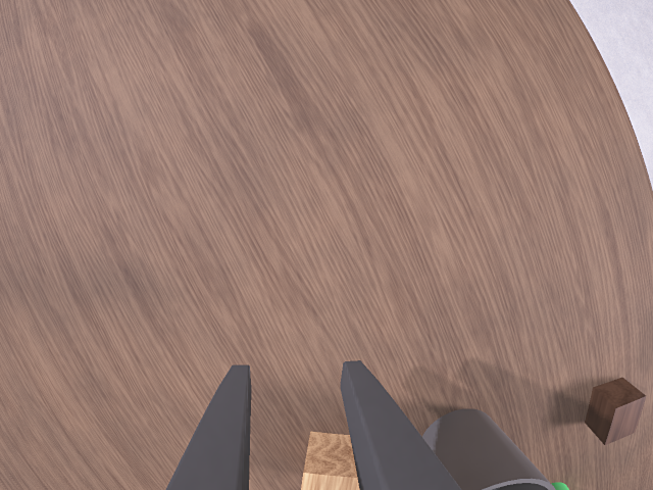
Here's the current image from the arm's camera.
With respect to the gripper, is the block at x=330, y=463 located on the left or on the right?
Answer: right
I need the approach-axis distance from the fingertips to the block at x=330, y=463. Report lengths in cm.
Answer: 1.5 cm
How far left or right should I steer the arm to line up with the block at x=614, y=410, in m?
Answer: 0.227 m right
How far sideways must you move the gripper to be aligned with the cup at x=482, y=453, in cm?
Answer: 10.3 cm right
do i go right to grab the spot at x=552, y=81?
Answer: yes
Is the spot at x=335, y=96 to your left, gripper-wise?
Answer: no
